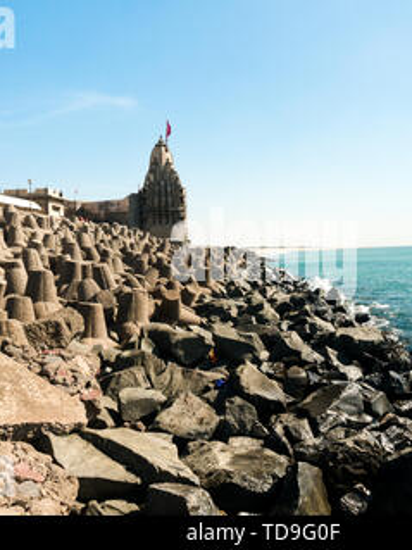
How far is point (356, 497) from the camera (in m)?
3.833
